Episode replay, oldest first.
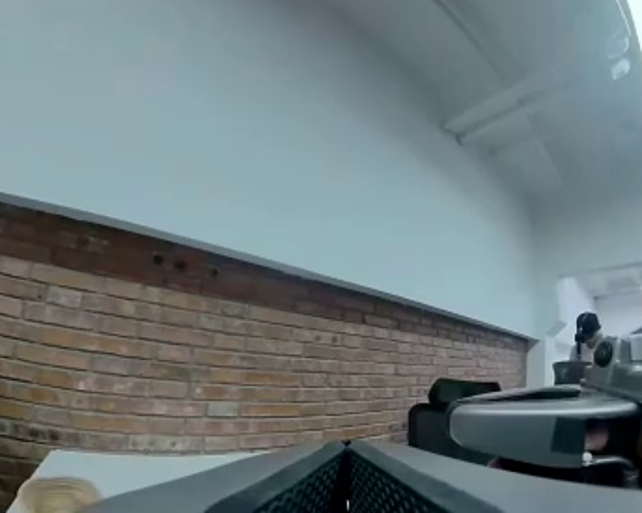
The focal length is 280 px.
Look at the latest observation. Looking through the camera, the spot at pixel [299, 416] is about 3.2 feet away.
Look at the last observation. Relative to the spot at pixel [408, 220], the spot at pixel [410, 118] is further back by 0.8 feet.
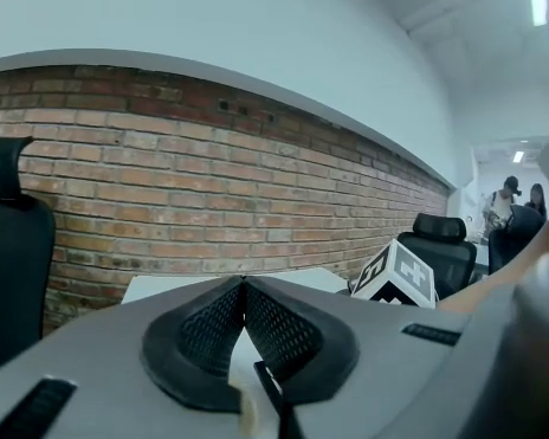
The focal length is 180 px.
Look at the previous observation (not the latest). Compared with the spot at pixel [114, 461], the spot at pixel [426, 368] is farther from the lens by 2.8 feet.
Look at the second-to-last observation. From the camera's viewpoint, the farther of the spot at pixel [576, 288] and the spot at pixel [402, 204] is the spot at pixel [576, 288].
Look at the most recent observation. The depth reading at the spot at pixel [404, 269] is 0.5 feet.
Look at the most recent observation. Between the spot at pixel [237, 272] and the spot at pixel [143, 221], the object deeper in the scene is the spot at pixel [237, 272].
